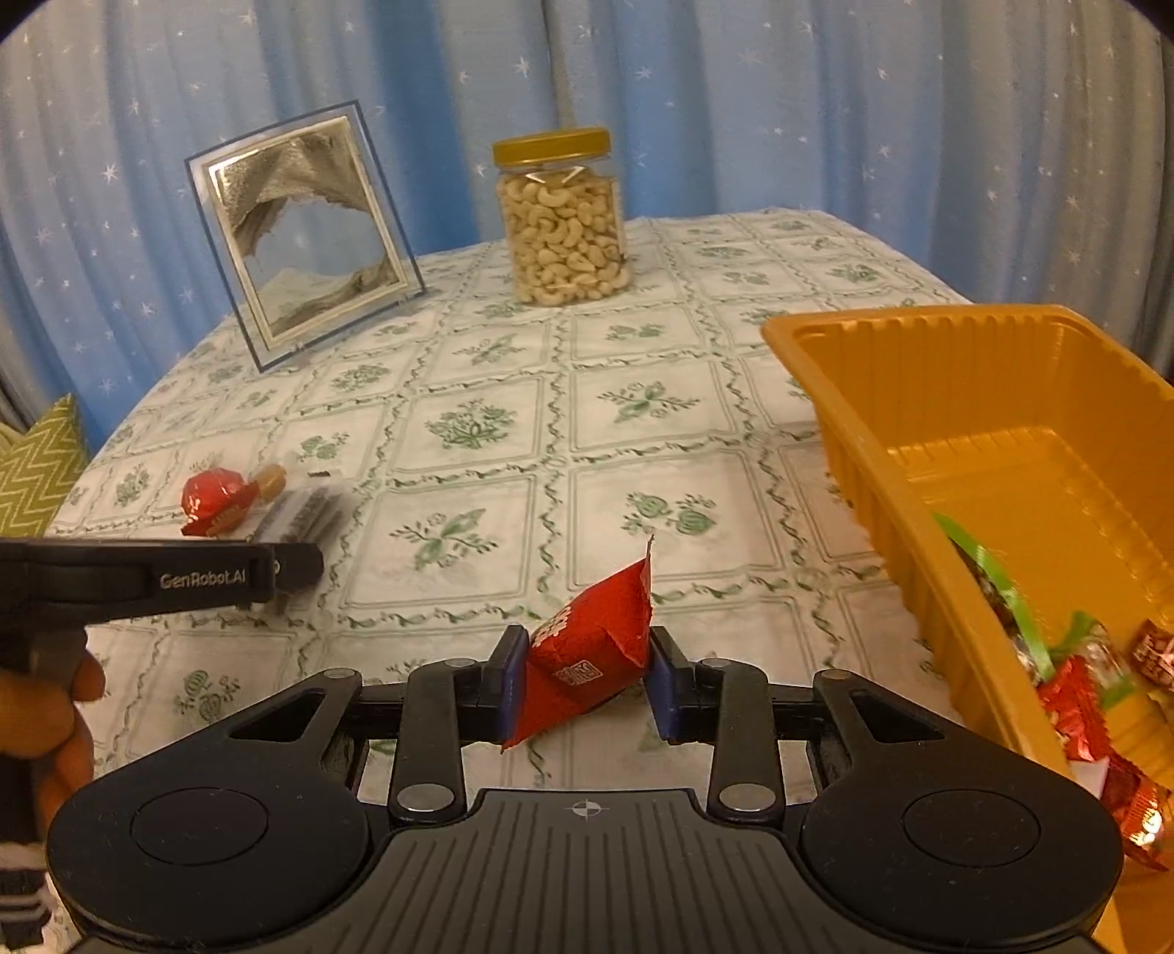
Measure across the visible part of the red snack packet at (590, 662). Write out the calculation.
Real span ~ 2.5 cm
Endpoints: (555, 616), (615, 696)
Apparent span = sqrt((615 - 555)**2 + (696 - 616)**2) = 100 px
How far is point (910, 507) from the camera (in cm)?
12.6
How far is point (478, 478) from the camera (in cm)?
26.4
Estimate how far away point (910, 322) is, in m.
0.21
